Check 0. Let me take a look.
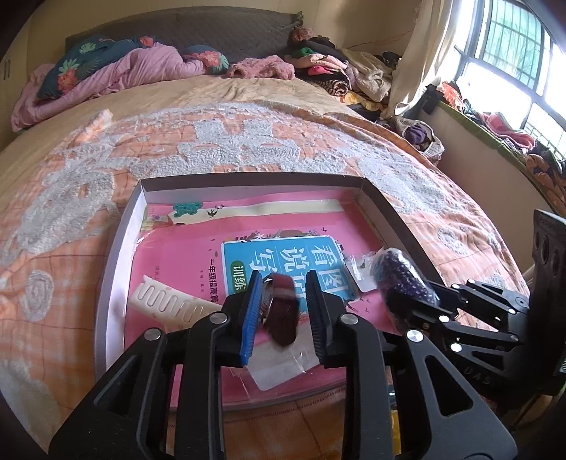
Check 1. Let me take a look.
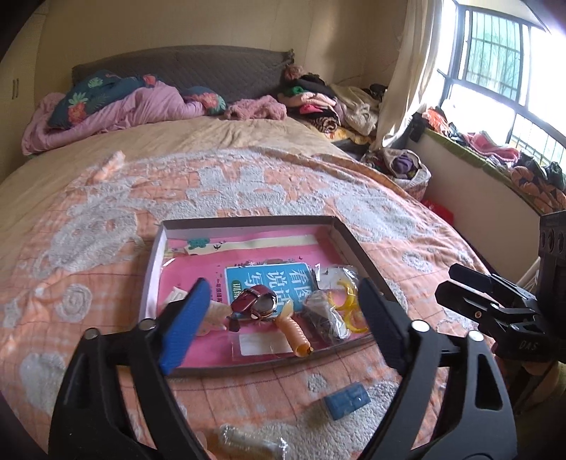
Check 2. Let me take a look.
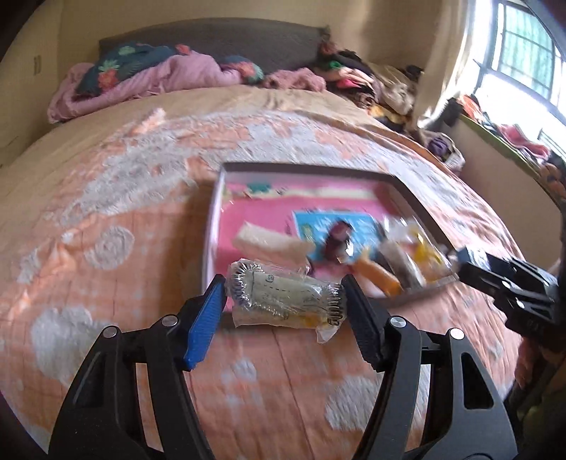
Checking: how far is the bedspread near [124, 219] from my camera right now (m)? 0.228 metres
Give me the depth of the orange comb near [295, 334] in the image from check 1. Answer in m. 0.192 metres
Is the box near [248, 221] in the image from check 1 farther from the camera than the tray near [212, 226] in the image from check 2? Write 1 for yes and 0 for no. 1
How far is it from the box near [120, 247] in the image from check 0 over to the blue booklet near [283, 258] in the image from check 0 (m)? 0.156 metres
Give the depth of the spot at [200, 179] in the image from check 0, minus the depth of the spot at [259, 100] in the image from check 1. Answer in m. -1.113 metres
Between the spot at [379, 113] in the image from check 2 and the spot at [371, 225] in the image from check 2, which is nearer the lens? The spot at [371, 225] in the image from check 2
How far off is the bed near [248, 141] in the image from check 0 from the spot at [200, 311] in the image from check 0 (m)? 0.348 metres
